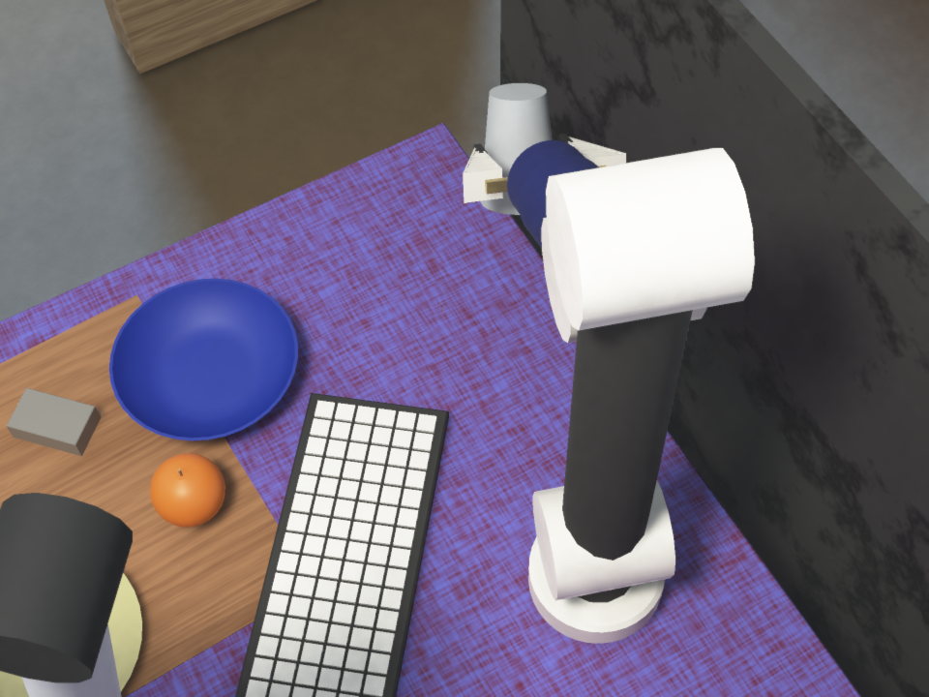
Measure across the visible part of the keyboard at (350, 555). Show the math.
Physical size ≈ 12.9 cm
Edges: (274, 541), (419, 568)
Size in the image = √((419 - 274)² + (568 - 541)²) = 147 px
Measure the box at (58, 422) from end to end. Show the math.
Physical size ≈ 7.4 cm
Edges: (14, 410), (92, 432)
Size in the image = √((92 - 14)² + (432 - 410)²) = 81 px
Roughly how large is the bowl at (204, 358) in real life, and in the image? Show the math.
Physical size ≈ 17.4 cm
Edges: (114, 389), (294, 329)
Size in the image = √((294 - 114)² + (389 - 329)²) = 190 px
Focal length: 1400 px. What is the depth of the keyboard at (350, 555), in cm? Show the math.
Distance = focal length · physical size / size in the image = 1400 · 12.9 / 147 = 122.9 cm
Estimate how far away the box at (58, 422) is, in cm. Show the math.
Distance = focal length · physical size / size in the image = 1400 · 7.4 / 81 = 127.9 cm
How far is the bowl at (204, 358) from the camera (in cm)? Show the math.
Distance = focal length · physical size / size in the image = 1400 · 17.4 / 190 = 128.2 cm
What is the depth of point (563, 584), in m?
1.093
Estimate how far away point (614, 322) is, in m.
0.781
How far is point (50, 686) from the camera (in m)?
0.697
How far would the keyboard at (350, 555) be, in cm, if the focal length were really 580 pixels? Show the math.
Distance = focal length · physical size / size in the image = 580 · 12.9 / 147 = 50.9 cm
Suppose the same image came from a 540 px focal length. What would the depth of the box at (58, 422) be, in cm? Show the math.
Distance = focal length · physical size / size in the image = 540 · 7.4 / 81 = 49.3 cm
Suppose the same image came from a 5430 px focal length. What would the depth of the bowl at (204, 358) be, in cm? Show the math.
Distance = focal length · physical size / size in the image = 5430 · 17.4 / 190 = 497.3 cm
